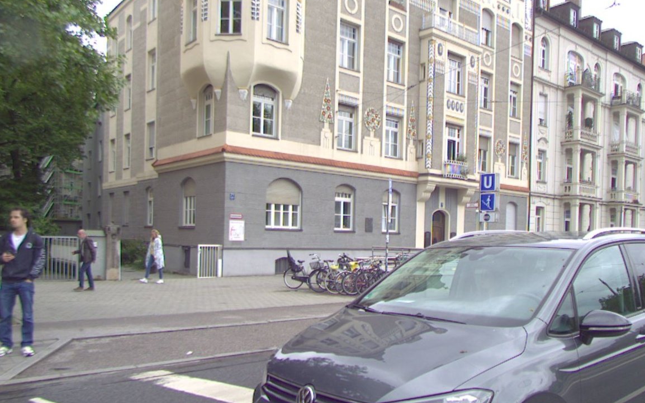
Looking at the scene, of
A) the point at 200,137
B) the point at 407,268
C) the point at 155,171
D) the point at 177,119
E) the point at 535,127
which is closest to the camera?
the point at 407,268

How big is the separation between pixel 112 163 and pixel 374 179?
21312 millimetres

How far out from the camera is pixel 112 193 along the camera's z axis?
39.6 metres

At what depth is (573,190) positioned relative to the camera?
128 feet

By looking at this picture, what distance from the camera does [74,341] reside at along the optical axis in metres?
7.88

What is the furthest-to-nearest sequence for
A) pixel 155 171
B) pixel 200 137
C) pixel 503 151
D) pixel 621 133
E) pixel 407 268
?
pixel 621 133 → pixel 503 151 → pixel 155 171 → pixel 200 137 → pixel 407 268

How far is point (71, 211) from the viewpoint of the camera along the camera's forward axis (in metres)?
78.0

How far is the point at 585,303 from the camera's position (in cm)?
390

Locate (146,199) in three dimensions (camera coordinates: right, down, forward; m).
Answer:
(-10.06, -0.08, 31.94)

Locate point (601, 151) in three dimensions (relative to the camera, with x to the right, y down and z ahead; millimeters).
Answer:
(20464, -3489, 40747)

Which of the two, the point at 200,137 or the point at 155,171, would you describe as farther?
the point at 155,171

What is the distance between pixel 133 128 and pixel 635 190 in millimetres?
38316

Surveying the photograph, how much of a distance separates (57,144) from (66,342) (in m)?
39.6

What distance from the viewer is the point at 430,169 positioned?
2925 centimetres

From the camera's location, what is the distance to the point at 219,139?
22.8 m

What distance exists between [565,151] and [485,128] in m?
9.71

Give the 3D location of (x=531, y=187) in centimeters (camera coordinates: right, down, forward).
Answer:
(1383, -87, 3661)

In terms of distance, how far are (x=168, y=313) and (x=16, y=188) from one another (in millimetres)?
40500

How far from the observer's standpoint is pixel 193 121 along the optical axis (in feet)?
81.8

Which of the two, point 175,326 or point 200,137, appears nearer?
point 175,326

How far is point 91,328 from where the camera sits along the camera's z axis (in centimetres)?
869

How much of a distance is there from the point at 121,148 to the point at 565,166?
30908 millimetres

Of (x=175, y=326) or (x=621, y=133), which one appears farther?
(x=621, y=133)
